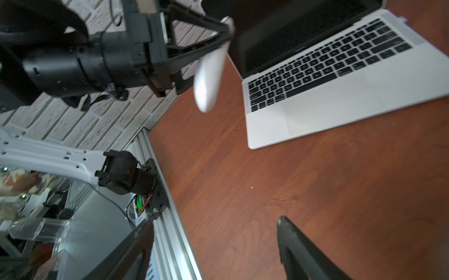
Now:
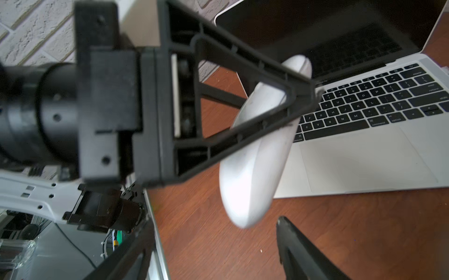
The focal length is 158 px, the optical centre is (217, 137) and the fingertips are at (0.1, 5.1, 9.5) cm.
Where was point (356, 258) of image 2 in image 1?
[324, 176]
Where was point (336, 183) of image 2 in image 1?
[309, 124]
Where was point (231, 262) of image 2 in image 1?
[229, 200]
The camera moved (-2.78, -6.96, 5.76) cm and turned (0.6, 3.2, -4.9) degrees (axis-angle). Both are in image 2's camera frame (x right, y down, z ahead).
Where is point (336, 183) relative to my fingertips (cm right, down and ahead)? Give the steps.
Same point in image 1: (309, 124)
Lens distortion: small, but non-square pixels can throw off triangulation
Depth ≈ 24.3 cm
Right of the camera ≈ 18.6 cm
Down from the camera ≈ 6.6 cm
Offset = (right, down, depth) - fingertips = (18.6, 6.6, 24.3) - (0.1, 5.1, 9.5) = (18.5, 1.5, 14.8) cm
If I closed now, would that point be between the fingertips? no
